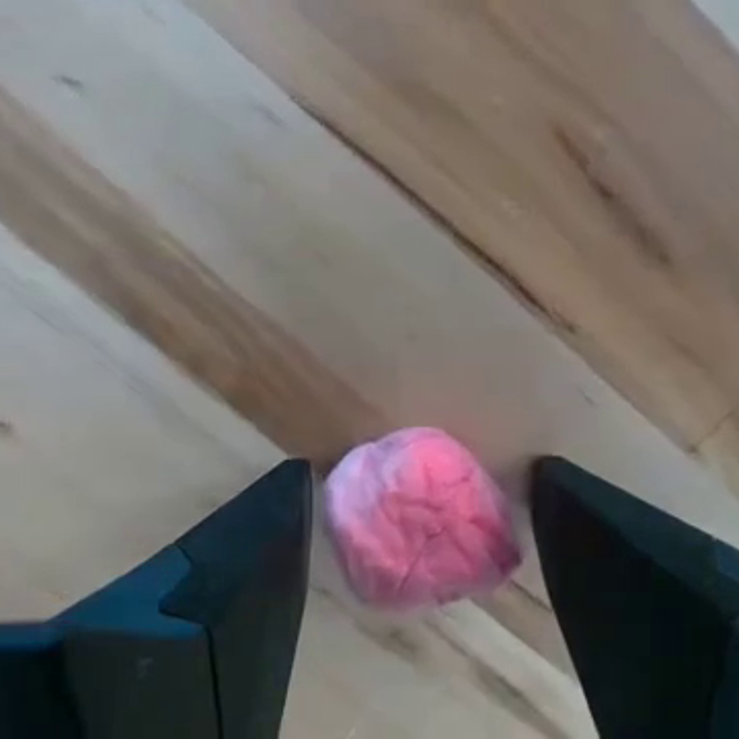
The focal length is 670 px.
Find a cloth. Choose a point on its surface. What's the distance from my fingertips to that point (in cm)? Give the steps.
Where the fingertips would meet: pixel (426, 489), depth ≈ 10.9 cm
Cloth: pixel (417, 512), depth ≈ 9.5 cm
Forward = object depth - fingertip depth = 9.5 - 10.9 = -1.4 cm
Right of the fingertips ≈ -0.3 cm
Down from the fingertips ≈ 0.1 cm
Total distance = √(forward² + right² + down²) = √((-1.4)² + (-0.3)² + 0.1²) = 1.4 cm
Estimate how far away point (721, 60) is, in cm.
8.5
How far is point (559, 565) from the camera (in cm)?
9.3
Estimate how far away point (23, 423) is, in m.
0.107
